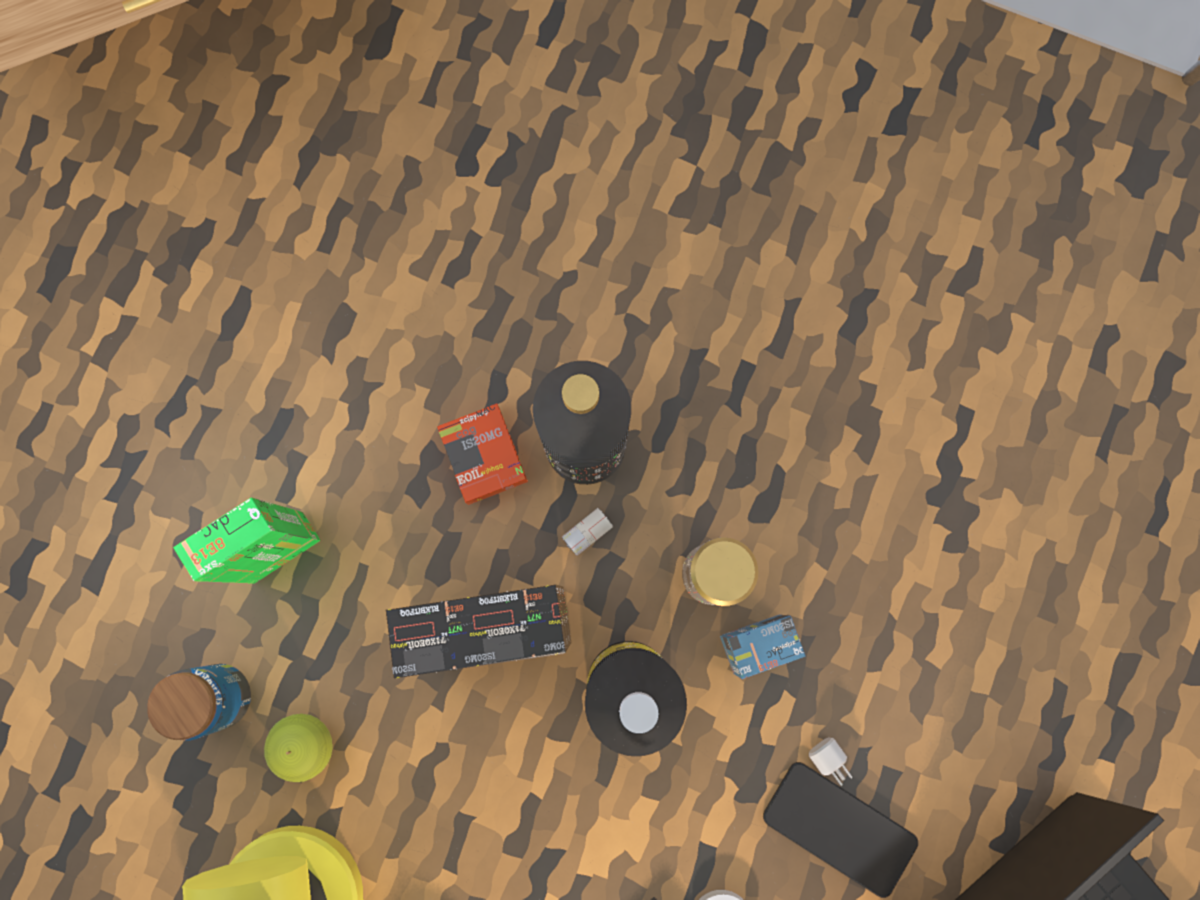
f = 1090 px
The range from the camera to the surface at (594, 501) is 1190 mm.
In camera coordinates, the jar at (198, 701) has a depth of 1049 mm.
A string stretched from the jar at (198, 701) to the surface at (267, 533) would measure 187 mm.
